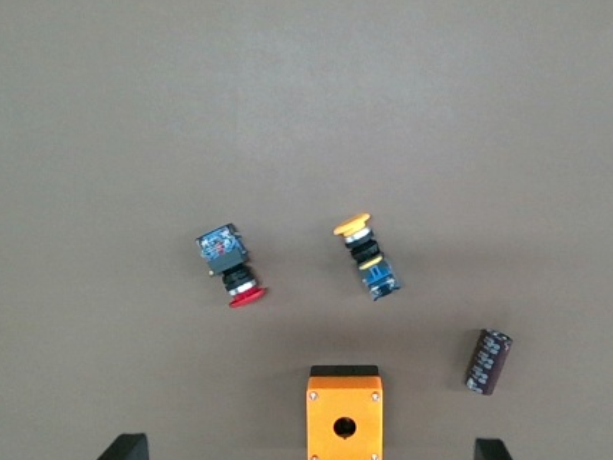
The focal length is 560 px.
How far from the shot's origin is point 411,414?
0.578m

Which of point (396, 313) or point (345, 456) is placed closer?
point (345, 456)

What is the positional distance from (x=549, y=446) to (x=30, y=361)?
0.559 meters

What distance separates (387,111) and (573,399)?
362 millimetres

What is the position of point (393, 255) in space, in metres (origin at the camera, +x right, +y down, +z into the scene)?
(0.088, 0.026, 0.557)

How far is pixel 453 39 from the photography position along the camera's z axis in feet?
1.727

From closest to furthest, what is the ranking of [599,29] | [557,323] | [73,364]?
[599,29], [557,323], [73,364]

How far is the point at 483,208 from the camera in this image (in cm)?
54.5

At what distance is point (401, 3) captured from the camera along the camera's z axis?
0.526 meters

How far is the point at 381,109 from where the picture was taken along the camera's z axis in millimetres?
540

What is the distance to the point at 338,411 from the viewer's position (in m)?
0.521

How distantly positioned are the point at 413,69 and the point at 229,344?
0.332 metres

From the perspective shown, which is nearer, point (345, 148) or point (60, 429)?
point (345, 148)

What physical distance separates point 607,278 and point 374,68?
320 millimetres

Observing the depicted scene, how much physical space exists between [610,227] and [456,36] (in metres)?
0.247

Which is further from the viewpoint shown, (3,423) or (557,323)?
(3,423)

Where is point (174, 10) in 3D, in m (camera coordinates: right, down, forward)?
(-0.124, -0.207, 0.541)

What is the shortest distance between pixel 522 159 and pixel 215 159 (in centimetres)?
30.3

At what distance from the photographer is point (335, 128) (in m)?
0.545

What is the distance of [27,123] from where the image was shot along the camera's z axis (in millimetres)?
564

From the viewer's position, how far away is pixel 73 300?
584mm

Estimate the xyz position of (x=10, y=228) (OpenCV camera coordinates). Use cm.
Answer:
(-29.5, -0.1, 57.9)

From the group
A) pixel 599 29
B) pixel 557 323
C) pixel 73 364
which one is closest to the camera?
pixel 599 29
